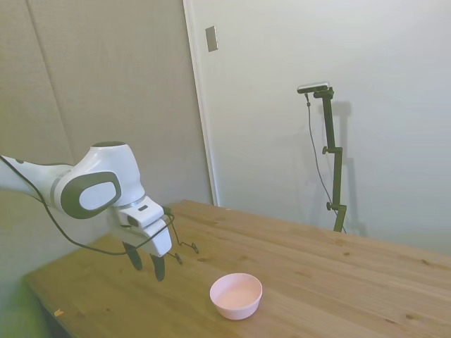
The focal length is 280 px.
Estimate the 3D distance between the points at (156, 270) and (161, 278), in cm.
3.1
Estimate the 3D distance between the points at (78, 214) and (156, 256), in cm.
20.8
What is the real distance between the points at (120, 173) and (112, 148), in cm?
5.3
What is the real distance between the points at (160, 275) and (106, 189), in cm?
26.4
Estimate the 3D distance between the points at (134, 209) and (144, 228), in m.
0.049
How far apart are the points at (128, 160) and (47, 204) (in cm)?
18.4
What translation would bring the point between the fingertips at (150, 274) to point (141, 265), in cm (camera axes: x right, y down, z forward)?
-3.1, -1.3, 2.5
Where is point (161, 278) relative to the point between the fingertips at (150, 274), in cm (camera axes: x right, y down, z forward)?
3.5, -0.3, -3.4
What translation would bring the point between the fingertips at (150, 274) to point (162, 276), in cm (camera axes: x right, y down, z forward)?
3.8, -0.7, -3.2
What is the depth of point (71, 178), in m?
0.508
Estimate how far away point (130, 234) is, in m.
0.650
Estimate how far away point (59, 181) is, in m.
0.519
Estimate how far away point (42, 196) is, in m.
0.555
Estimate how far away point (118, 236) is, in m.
0.694
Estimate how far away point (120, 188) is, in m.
0.560
